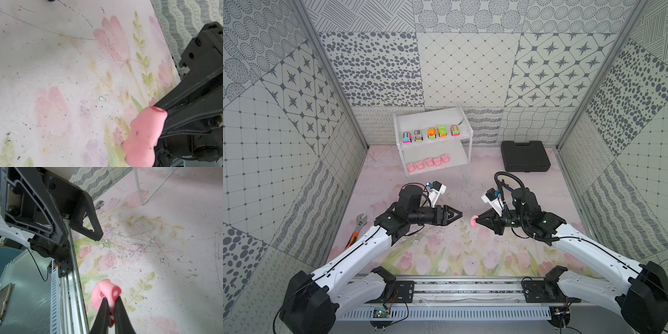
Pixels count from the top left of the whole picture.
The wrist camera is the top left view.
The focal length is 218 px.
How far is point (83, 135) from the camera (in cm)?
33.7
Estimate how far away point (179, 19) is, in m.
0.725
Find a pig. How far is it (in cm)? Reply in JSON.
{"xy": [143, 142], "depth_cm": 15.1}
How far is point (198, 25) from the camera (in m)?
0.703
